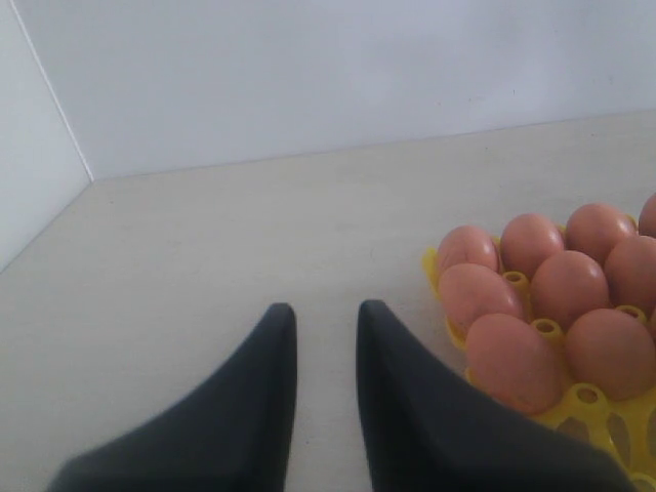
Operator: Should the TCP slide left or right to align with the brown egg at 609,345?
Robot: right
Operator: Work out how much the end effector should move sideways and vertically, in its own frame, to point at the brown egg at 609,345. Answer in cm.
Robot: 13.7 right and 7.2 down
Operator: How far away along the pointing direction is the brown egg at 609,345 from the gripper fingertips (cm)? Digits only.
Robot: 11.2
